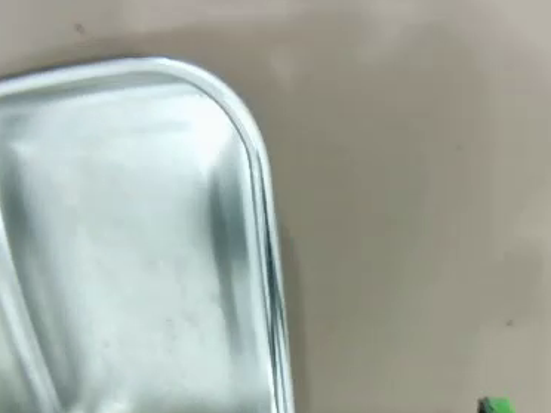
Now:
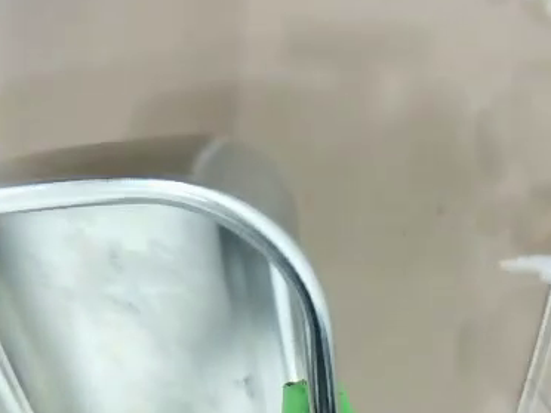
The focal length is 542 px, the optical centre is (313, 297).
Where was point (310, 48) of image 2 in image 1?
[313, 22]
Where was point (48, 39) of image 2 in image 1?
out of view
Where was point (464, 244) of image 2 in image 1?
out of view
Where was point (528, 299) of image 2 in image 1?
out of view
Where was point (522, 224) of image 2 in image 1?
out of view
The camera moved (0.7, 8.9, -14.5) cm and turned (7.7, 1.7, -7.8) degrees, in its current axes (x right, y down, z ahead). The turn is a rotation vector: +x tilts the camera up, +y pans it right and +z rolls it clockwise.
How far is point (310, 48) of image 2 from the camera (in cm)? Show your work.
In image 1: (313, 22)
Lens distortion: too large to triangulate
Depth ≈ 30.5 cm
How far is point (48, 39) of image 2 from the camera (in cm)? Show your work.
In image 1: out of view, so can't triangulate
Depth ≈ 30.5 cm
